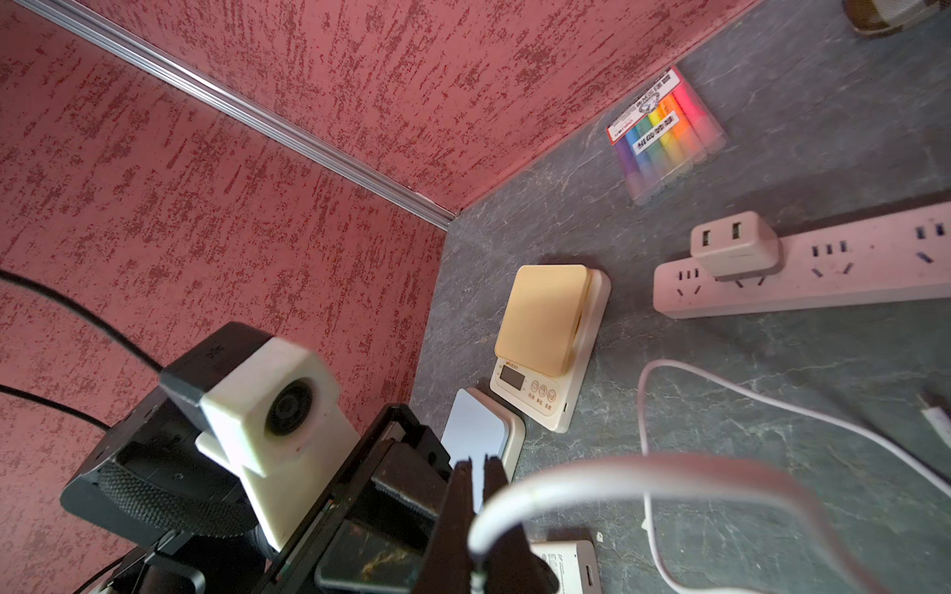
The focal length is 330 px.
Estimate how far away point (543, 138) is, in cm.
60.4
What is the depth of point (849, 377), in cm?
21.1
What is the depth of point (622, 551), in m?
0.28
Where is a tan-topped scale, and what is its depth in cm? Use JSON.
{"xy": [546, 319], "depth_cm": 40.0}
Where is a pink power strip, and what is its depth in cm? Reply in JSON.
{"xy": [823, 272], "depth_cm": 21.5}
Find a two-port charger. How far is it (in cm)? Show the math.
Location: (730, 247)
Opposite edges: (727, 217), (744, 278)
Apparent span = sqrt((744 - 727)**2 + (278 - 217)**2) = 63 px
Real span ~ 4.5 cm
Depth = focal length * real span / apparent span = 330 * 4.5 / 63 = 23.6 cm
